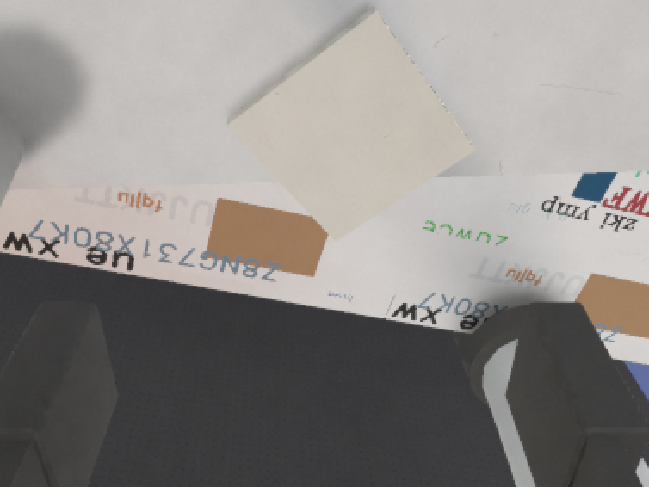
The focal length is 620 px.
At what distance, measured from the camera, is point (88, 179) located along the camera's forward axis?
0.359m

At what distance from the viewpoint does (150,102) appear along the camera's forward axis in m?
0.334

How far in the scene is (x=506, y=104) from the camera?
34.6cm

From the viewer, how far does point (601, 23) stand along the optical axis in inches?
12.69

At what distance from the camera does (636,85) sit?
34.4cm

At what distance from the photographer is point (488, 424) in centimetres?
77.9

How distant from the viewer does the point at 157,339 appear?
0.741 metres

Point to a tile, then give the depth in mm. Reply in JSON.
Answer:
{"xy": [352, 128], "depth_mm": 339}
